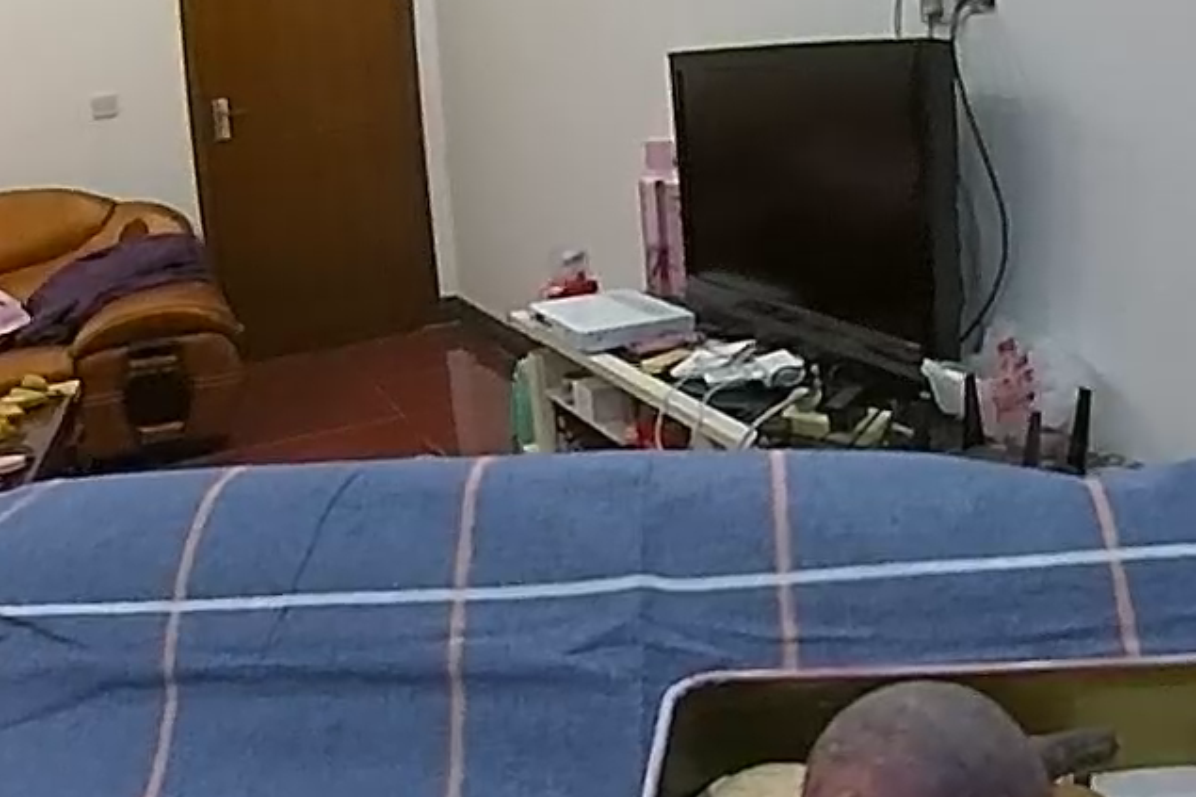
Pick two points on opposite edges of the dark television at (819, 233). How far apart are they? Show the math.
True size ≈ 47.6 cm
Opposite edges: (811, 44), (824, 351)
Size in pixels = √((824 - 811)² + (351 - 44)²) = 307 px
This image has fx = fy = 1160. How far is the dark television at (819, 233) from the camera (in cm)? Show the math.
Distance = focal length · true size / size in pixels = 1160 · 47.6 / 307 = 179.9 cm
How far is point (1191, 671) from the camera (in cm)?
25.3
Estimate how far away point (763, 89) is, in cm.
177.3
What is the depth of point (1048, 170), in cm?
147.5
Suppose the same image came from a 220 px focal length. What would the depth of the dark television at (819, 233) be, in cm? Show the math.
Distance = focal length · true size / size in pixels = 220 · 47.6 / 307 = 34.1 cm
